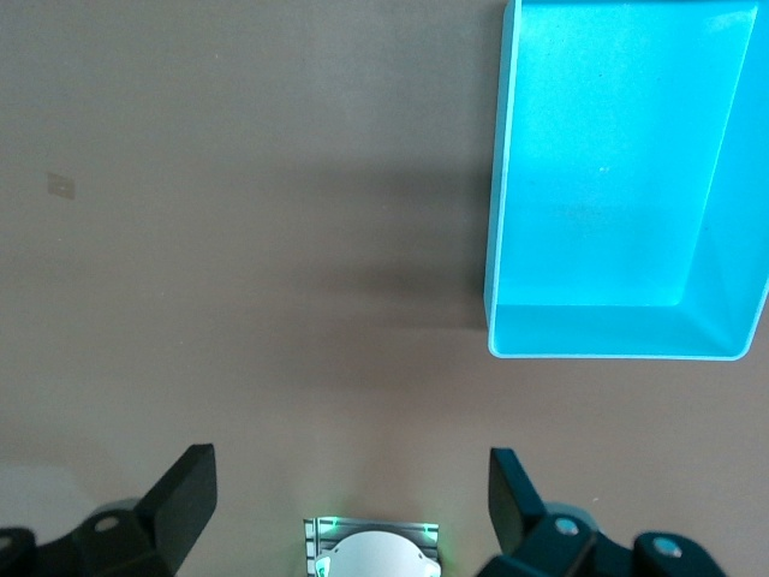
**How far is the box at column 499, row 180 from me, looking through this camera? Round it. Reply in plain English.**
From the viewpoint of this photo, the box at column 499, row 180 is 15 inches away.

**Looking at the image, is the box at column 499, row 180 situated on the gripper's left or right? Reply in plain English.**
In this image, the box at column 499, row 180 sits on the gripper's right.

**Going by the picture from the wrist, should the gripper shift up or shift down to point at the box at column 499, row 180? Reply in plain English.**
To aim directly at the box at column 499, row 180, the end effector must shift, in its own camera frame, up.

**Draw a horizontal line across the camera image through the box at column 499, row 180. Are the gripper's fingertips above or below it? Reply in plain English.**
In the camera image, the gripper's fingertips are below the box at column 499, row 180.

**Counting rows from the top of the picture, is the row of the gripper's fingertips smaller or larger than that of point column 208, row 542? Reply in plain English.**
The row number is smaller for the gripper's fingertips.

